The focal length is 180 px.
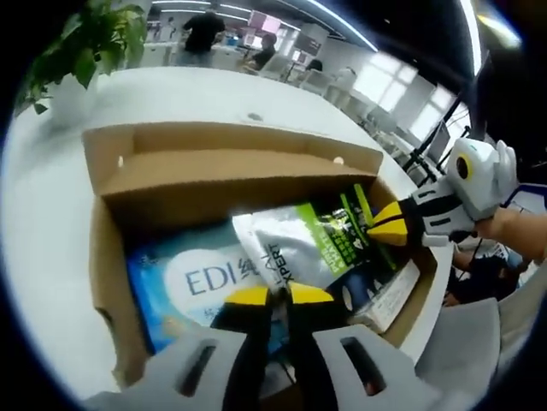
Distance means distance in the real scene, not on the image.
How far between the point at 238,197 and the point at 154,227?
0.067 meters

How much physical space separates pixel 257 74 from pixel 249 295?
2552mm

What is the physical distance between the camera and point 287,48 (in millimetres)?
2775

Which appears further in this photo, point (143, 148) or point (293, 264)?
point (143, 148)

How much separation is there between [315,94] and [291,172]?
1124mm

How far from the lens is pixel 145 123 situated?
16.6 cm

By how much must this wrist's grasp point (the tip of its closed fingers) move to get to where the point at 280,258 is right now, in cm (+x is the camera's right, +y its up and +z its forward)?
(0.3, 1.0, 0.8)

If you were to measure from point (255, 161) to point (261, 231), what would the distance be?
0.388ft

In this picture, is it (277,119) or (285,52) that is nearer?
(277,119)

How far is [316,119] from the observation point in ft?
1.908

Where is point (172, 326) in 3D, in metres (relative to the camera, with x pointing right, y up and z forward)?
(-0.072, -0.082, 0.084)

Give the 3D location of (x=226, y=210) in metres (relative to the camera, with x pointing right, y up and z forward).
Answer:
(-0.040, -0.005, 0.132)

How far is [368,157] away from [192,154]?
0.248m

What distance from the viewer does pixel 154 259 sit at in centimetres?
10.6

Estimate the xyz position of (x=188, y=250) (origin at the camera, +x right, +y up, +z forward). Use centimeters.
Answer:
(-6.9, -3.5, 12.1)

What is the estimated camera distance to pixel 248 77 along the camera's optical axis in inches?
27.92

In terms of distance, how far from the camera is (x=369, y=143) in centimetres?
70.5

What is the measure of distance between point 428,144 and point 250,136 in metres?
0.983

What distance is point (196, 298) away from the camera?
0.104 meters

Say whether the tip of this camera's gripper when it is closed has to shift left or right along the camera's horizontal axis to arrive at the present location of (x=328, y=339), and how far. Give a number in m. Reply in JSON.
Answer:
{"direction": "right", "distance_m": 0.020}

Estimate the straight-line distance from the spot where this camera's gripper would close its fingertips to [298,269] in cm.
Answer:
2.0

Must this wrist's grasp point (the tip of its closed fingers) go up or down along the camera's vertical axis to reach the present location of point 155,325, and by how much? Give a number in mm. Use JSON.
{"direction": "down", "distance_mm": 28}

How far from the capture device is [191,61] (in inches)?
66.45

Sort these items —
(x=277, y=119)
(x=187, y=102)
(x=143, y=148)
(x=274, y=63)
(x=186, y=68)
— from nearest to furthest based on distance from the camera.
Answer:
1. (x=143, y=148)
2. (x=187, y=102)
3. (x=277, y=119)
4. (x=186, y=68)
5. (x=274, y=63)

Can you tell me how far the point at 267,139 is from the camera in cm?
27.9

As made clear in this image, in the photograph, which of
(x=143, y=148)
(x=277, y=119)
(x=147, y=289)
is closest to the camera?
(x=147, y=289)

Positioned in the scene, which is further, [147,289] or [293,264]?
[293,264]
